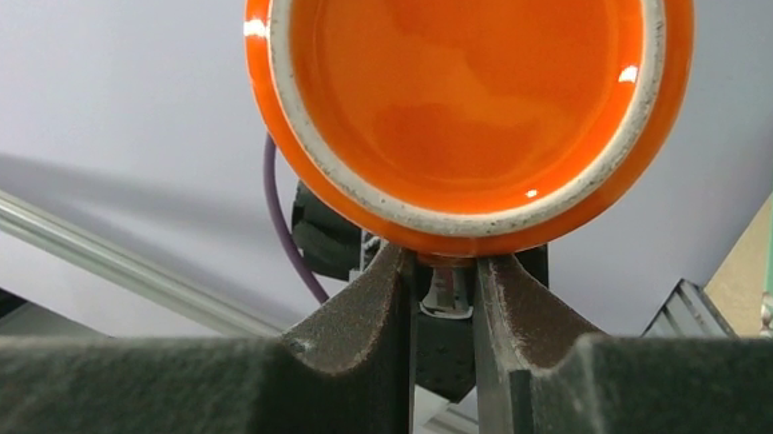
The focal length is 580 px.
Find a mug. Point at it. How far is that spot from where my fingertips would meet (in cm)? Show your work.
Where the fingertips would meet: pixel (447, 235), depth ≈ 15.0 cm
Mug: pixel (468, 27), depth ≈ 10.3 cm
Forward = object depth - fingertip depth = 10.3 - 15.0 = -4.7 cm
Right of the fingertips ≈ 0.4 cm
Down from the fingertips ≈ -4.2 cm
Straight-line distance = √(forward² + right² + down²) = √((-4.7)² + 0.4² + (-4.2)²) = 6.3 cm
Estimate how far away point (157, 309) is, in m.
0.862
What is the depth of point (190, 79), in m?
0.654
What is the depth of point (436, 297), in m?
0.131
